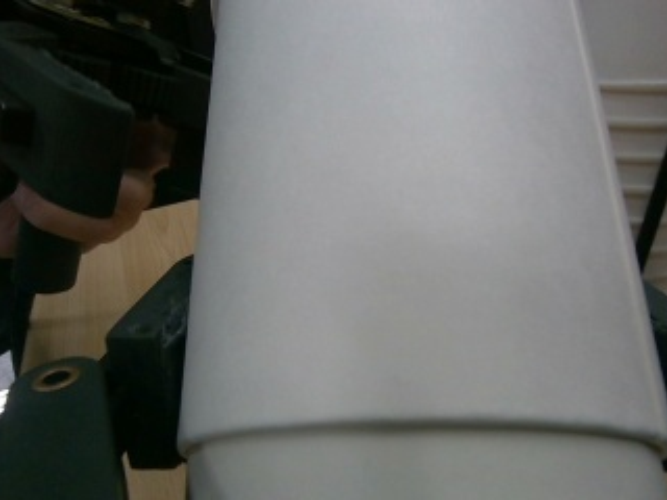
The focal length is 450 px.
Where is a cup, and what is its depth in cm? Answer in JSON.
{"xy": [411, 228], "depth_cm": 6.0}
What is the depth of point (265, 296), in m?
0.06
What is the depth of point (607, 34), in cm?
18.9
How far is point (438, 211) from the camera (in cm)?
6.1
